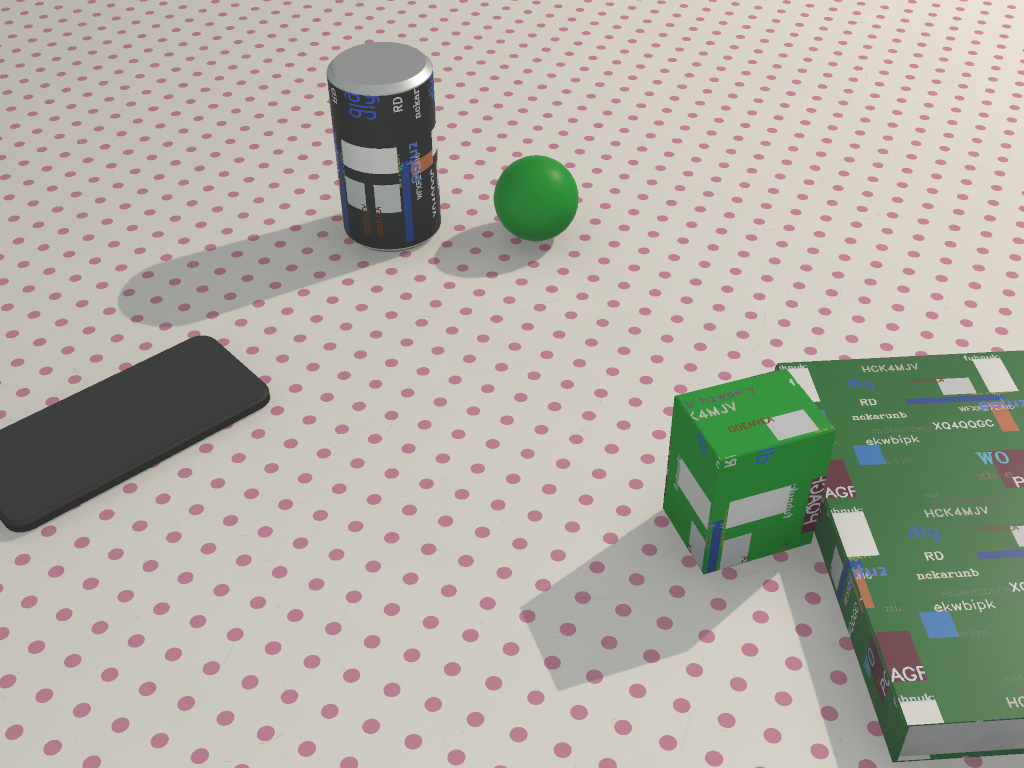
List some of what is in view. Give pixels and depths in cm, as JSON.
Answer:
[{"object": "can", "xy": [385, 145], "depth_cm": 77.7}, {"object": "ball", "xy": [536, 198], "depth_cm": 80.3}]

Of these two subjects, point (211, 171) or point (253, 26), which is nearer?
point (211, 171)

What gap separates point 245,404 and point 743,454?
11.45 inches

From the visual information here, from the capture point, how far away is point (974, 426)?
26.06 inches

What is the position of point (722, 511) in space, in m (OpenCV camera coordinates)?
(0.100, 0.060, 0.595)

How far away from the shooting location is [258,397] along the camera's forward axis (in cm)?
71.3

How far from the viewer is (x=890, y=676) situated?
0.543 meters

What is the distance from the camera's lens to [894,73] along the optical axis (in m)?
1.020

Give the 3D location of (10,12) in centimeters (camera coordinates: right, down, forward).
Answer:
(-44.7, -33.1, 111.8)

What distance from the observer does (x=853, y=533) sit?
60.6 cm

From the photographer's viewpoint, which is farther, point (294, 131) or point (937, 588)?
point (294, 131)

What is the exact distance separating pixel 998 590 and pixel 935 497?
0.061m

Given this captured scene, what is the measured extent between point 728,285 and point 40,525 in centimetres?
43.5

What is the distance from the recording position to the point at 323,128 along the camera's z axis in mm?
959

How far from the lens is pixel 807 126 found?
956mm

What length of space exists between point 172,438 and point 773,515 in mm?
325

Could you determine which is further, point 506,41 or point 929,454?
point 506,41

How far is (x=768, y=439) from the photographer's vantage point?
22.84 inches
